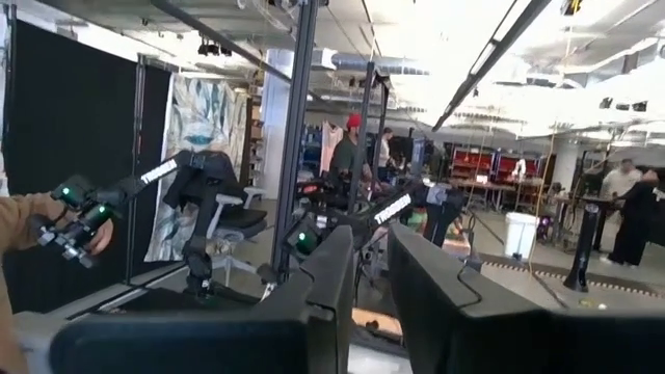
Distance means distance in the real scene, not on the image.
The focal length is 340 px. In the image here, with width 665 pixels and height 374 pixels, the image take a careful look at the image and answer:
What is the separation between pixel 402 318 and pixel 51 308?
2.766 metres

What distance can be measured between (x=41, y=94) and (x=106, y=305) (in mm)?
1415

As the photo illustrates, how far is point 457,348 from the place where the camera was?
6.1 centimetres

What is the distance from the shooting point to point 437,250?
0.083 metres

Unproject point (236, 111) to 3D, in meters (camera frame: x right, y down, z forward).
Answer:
(-0.985, -0.769, 3.512)

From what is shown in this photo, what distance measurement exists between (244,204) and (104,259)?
44.34 inches

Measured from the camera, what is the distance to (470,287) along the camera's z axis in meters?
0.065

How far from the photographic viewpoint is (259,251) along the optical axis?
3591 millimetres

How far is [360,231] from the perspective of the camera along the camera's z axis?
0.678 metres

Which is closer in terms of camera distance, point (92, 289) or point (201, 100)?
point (92, 289)

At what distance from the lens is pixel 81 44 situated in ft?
6.664

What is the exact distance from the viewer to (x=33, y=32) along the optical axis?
176.0cm

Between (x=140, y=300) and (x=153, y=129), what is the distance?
1.314 meters

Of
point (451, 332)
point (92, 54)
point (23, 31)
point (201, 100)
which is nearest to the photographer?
point (451, 332)

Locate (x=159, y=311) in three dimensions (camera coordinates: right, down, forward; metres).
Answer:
(-1.213, 0.891, 2.370)

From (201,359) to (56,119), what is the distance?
2477 mm

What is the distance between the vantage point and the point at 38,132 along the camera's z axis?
1833 millimetres

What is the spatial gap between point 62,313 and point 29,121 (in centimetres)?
120.2

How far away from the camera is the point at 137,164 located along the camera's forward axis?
2.560 m

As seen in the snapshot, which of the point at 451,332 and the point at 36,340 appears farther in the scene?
the point at 36,340

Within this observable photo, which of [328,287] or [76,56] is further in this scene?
[76,56]

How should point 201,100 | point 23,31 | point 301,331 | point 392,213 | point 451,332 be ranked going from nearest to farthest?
point 301,331, point 451,332, point 392,213, point 23,31, point 201,100

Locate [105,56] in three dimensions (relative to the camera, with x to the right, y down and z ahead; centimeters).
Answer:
(-148.8, -85.0, 220.4)
